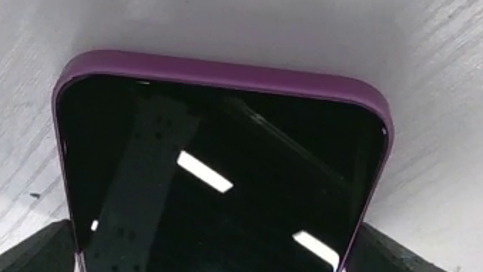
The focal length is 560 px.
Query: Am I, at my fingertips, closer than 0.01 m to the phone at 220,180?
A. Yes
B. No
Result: B. No
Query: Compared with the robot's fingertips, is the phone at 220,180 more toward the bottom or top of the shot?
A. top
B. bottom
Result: A. top
